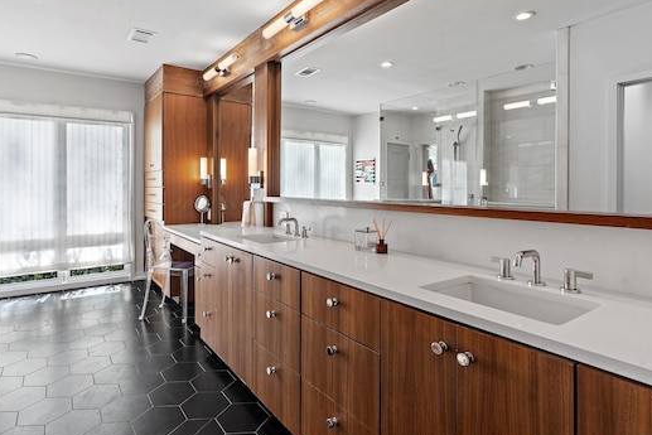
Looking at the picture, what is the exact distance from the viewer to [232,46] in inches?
139

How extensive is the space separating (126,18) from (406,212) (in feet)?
8.83

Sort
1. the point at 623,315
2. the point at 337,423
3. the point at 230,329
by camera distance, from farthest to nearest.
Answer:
1. the point at 230,329
2. the point at 337,423
3. the point at 623,315

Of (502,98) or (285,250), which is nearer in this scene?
(502,98)

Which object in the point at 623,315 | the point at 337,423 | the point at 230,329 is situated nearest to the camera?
the point at 623,315

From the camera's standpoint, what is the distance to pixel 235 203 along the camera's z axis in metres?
4.43

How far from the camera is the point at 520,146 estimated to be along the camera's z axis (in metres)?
1.57

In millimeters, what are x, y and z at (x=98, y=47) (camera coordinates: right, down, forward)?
(-2225, -1668, 3519)

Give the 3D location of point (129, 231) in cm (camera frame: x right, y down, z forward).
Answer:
(-254, 17, 479)

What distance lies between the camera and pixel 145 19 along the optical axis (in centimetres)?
293

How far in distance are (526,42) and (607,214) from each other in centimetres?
72

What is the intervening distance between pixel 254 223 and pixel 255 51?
1505mm

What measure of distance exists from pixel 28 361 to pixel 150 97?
318 centimetres

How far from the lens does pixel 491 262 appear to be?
1.74m

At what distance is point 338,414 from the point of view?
5.14ft

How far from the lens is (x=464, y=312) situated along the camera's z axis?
1107mm

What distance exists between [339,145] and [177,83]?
264cm

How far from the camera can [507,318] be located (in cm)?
106

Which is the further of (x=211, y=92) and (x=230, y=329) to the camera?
(x=211, y=92)

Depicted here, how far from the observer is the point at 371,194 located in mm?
2315

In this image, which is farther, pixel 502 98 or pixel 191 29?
pixel 191 29

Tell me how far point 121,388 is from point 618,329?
2500 millimetres

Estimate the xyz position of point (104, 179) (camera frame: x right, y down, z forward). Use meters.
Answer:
(-2.78, -0.48, 4.58)
